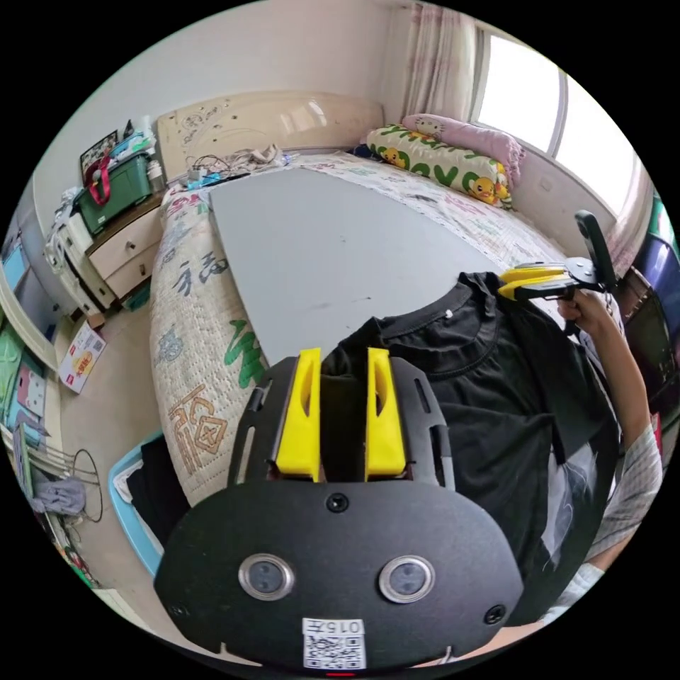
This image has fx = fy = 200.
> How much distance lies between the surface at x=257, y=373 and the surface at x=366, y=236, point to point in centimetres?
The distance from the surface at x=257, y=373 to the surface at x=366, y=236 is 40.3 cm.
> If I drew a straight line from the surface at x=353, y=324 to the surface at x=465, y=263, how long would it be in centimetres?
The surface at x=465, y=263 lies at a distance from the surface at x=353, y=324 of about 37.5 cm.
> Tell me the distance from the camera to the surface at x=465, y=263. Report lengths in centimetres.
The surface at x=465, y=263 is at a depth of 43.1 cm.
